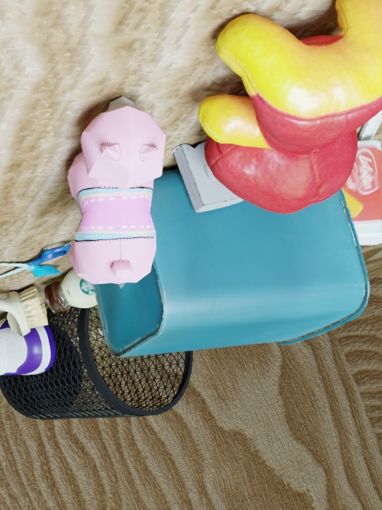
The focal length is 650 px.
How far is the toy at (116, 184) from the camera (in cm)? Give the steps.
Edges: (122, 106), (107, 284)
Physical size ~ 13.4 cm
Apparent size = sqrt((122 - 107)**2 + (284 - 106)**2) = 179 px
Depth = focal length * physical size / apparent size = 650 * 13.4 / 179 = 48.7 cm
